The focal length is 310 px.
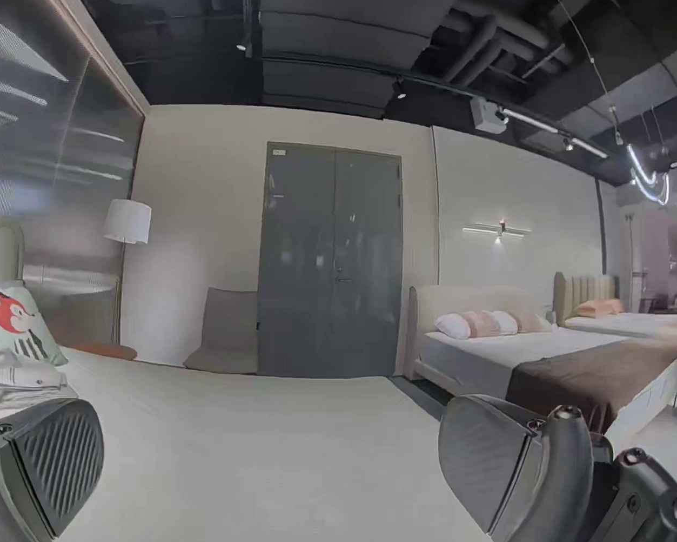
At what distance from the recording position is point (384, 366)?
3123 millimetres

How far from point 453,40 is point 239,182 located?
9.780 ft

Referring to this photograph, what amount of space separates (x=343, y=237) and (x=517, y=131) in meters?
3.093

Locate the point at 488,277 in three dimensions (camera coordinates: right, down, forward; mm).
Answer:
(1768, 97, 3380)

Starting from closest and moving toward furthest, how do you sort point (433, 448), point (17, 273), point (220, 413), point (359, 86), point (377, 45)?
point (433, 448) < point (220, 413) < point (17, 273) < point (377, 45) < point (359, 86)

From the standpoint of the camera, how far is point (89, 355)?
1082mm

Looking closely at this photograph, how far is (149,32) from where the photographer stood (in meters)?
2.361

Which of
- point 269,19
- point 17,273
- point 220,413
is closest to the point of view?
point 220,413

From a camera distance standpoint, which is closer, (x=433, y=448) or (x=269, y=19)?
(x=433, y=448)

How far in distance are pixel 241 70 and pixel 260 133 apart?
34.20 inches

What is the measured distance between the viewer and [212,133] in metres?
2.751

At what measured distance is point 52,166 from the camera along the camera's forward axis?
1.275m

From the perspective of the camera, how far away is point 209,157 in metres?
2.736

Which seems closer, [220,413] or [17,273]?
[220,413]

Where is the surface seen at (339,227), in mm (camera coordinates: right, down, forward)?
(11, -428, 3030)

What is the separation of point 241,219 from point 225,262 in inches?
17.51

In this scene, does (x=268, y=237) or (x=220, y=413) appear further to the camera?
(x=268, y=237)

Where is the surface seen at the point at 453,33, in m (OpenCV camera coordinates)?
(1.464, -2.601, 2.679)

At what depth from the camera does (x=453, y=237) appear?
3.292 metres

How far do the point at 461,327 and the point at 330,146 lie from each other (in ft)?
7.159

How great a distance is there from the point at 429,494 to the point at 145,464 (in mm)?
623

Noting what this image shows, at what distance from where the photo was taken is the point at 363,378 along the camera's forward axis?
1.393 m

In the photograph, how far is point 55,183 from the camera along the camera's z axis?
4.375 ft
